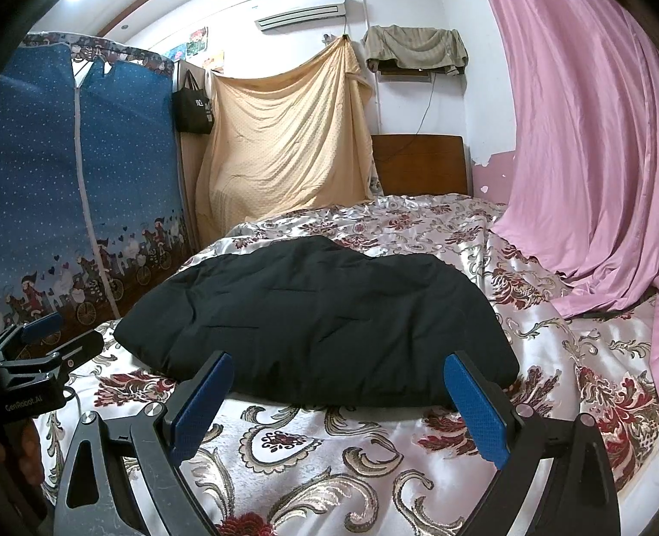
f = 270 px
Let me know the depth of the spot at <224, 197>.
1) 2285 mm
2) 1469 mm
2
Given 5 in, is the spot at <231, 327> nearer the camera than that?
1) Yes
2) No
2
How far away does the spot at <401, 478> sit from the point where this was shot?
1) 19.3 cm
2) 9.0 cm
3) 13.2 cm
3
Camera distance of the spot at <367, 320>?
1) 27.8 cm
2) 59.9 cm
1
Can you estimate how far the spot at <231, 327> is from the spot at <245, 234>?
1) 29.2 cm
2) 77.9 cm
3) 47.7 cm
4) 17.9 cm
2
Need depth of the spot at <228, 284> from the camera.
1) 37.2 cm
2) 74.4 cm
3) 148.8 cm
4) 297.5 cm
1
